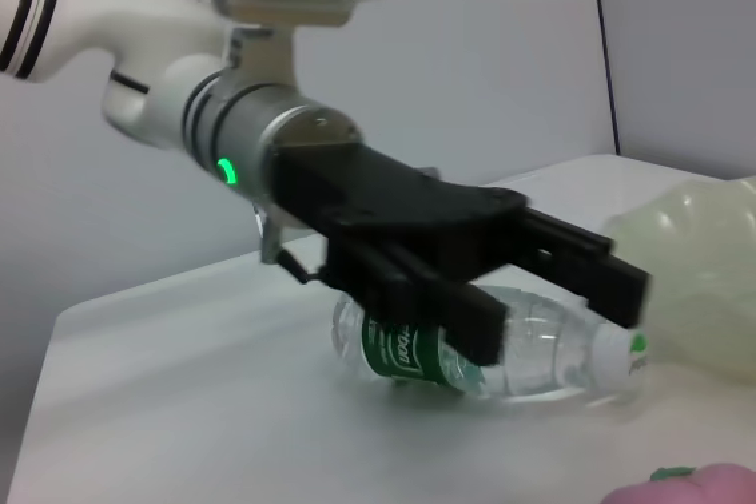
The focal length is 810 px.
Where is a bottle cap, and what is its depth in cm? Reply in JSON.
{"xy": [617, 354], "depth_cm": 39.2}
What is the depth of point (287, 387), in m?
0.523
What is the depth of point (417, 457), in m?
0.413
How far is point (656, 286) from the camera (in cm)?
49.3
